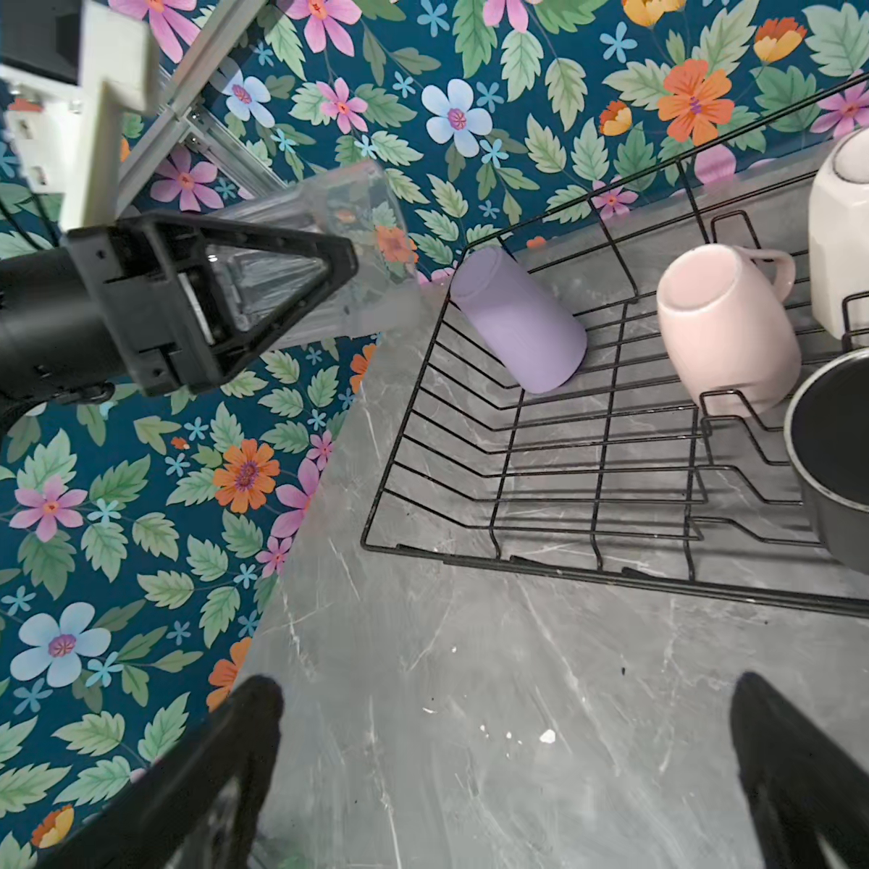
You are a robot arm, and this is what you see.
If the left and right halves of the photo were swapped, would the part of the rack at pixel (x=594, y=481) end up in the left half?
=> Yes.
Suppose two copies of the rack at pixel (x=594, y=481) slid sideways at the same speed in opposite directions. Which way, left or right, is the one that exits the photo first going?
=> Right.
